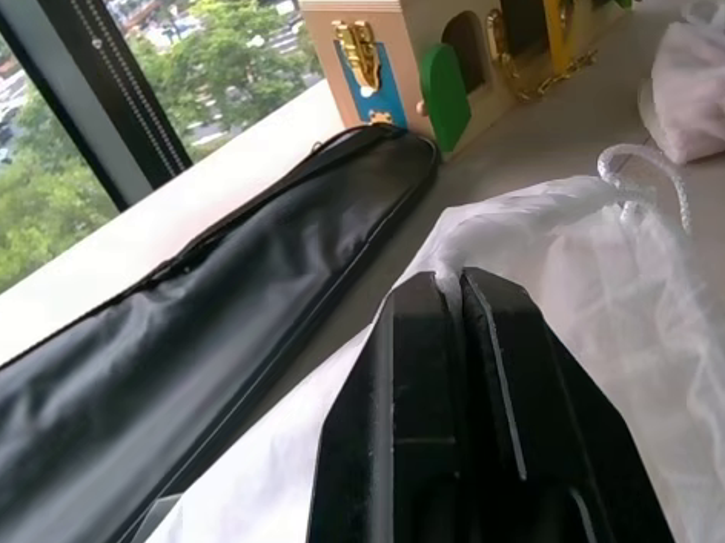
### The surface at [89, 9] nearer to the lens than the surface at [168, 436]?
(1) Yes
(2) No
(2) No

### The surface at [243, 371] vs the surface at [235, 275], which is nearer the lens?
(1) the surface at [243, 371]
(2) the surface at [235, 275]
(1) the surface at [243, 371]

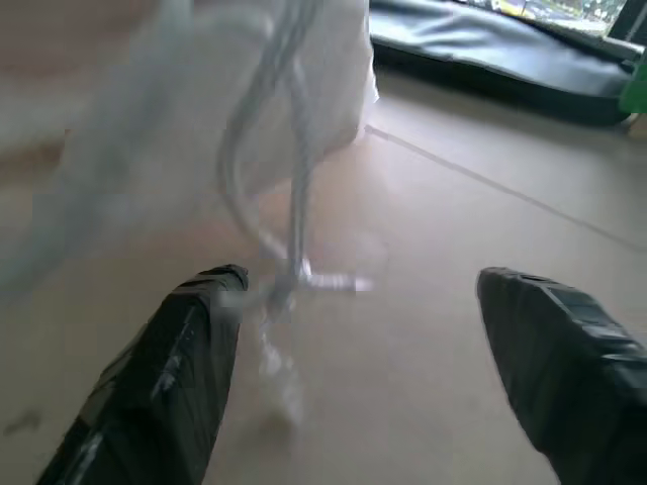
### The surface at [488, 321] nearer to the lens than the surface at [519, 191]?
(1) Yes
(2) No
(1) Yes

### The surface at [388, 181] vs the surface at [388, 131], which is nearer the lens?
(1) the surface at [388, 181]
(2) the surface at [388, 131]
(1) the surface at [388, 181]

